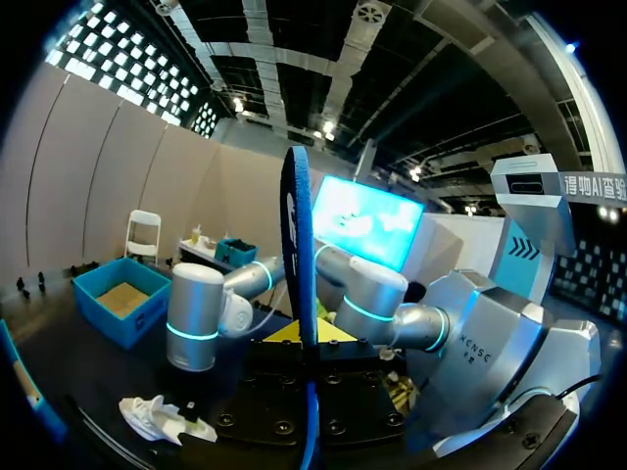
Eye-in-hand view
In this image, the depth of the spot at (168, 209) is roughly 7.2 ft.
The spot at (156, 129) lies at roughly 5.5 ft from the camera.
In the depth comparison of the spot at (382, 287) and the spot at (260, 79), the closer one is the spot at (382, 287).
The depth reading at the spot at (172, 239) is 7.8 ft.
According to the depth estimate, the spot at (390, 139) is 20.4 ft from the camera.
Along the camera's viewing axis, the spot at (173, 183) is 7.1 ft out.
